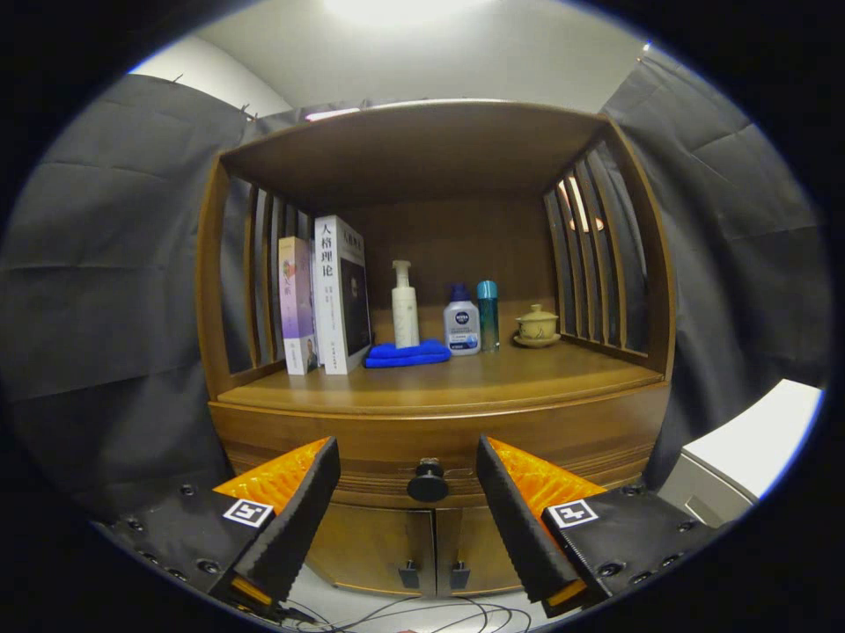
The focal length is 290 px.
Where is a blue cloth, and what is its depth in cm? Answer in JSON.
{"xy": [429, 352], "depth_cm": 44.5}
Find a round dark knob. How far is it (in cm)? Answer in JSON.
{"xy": [426, 486], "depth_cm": 20.8}
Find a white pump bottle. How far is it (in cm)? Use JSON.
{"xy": [406, 326], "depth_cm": 49.8}
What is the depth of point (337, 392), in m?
0.316
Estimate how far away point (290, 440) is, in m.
0.258
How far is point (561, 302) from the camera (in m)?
0.551
